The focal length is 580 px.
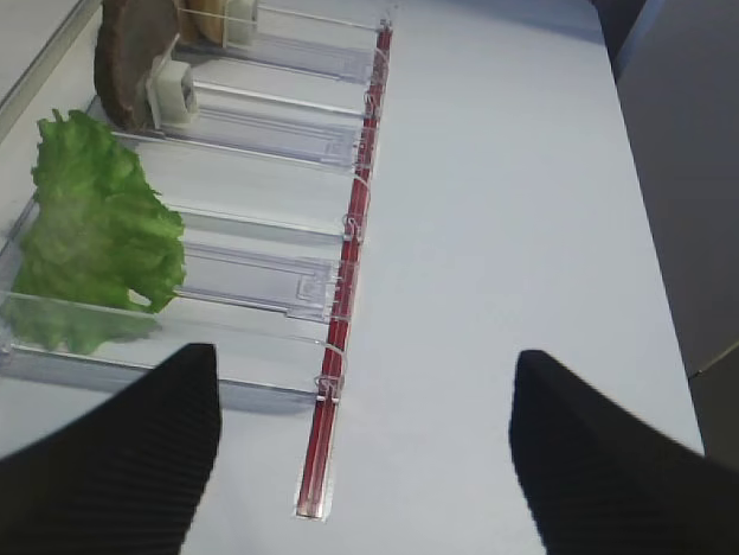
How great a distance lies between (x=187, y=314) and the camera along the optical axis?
34.7cm

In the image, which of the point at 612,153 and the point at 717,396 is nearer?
the point at 612,153

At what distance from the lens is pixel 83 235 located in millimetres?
300

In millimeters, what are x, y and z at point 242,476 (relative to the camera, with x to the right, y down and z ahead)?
(-66, 102, 304)

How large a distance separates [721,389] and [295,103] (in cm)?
98.1

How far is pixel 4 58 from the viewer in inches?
17.88

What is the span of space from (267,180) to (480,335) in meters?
0.186

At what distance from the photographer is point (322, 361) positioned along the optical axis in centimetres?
33.8

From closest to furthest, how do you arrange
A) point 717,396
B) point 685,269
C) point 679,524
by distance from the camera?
point 679,524
point 685,269
point 717,396

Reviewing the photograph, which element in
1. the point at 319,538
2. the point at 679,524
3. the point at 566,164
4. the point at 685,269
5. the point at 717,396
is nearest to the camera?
the point at 679,524

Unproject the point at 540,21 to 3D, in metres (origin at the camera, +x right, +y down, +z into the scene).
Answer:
(0.177, -0.264, 0.592)

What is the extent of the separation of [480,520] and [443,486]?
0.024 m

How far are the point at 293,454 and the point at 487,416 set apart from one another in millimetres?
113

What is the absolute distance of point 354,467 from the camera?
1.032 feet

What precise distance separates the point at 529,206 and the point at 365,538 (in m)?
0.262

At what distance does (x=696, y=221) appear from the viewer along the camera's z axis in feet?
2.652

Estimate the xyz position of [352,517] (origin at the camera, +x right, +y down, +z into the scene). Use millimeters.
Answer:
(-9, 122, 301)

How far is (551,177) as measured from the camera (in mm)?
456

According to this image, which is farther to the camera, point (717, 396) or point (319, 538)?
point (717, 396)

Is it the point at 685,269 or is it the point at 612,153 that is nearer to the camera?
the point at 612,153

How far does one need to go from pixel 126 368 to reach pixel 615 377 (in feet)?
0.949

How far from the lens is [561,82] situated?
0.535m

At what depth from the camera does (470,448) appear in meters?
0.329
